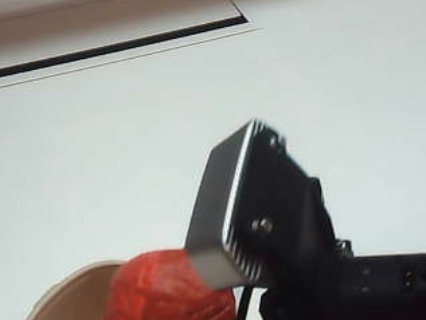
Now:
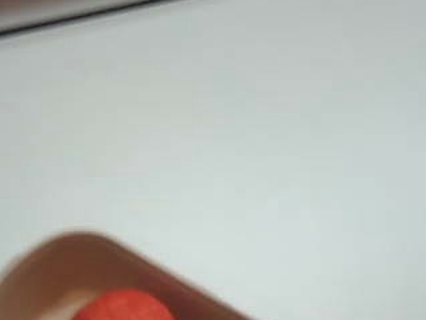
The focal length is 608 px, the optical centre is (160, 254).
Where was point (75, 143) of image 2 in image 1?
[108, 173]
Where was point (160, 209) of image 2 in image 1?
hidden
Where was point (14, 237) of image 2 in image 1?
[48, 265]
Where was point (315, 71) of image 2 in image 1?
[342, 104]
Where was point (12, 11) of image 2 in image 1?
[48, 43]
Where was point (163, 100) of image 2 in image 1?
[193, 131]
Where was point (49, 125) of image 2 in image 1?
[82, 156]
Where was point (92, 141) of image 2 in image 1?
[123, 172]
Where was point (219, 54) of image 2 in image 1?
[248, 86]
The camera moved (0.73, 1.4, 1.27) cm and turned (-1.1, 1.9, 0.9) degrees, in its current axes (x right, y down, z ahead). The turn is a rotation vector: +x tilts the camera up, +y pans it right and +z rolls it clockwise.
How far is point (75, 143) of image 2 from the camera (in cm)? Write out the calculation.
In image 1: (108, 173)
Lens distortion: small
With the camera's turn undone = (108, 173) rotated by (1.1, -1.9, -0.9) degrees = (86, 162)
Disparity in y = 162 - 143 = 19 px
Pixels from centre = 162 - 254 = -92 px
Depth = (focal length · move down - pixels from centre · move ahead) / disparity = (608 · 1.4 - (-92) · 1.27) / 19 = (851.2 - (-116.84)) / 19 = 968.04 / 19 = 50.9 cm
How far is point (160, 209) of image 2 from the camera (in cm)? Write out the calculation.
In image 1: hidden, so can't triangulate
Estimated depth ≈ 47.5 cm
